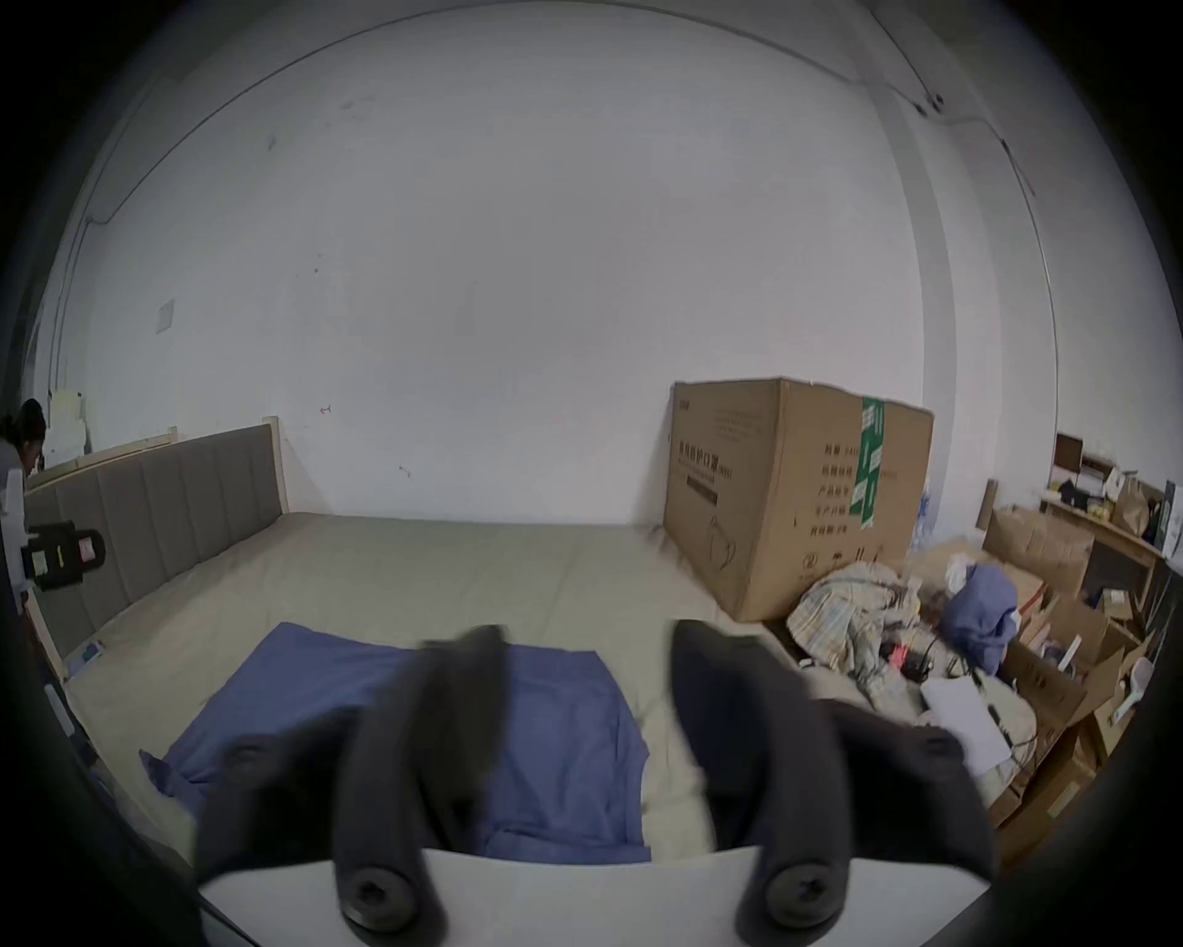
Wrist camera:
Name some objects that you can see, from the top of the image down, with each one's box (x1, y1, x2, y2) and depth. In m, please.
large cardboard box: [664, 379, 933, 621], 0.592 m
plaid cloth: [786, 562, 967, 723], 0.503 m

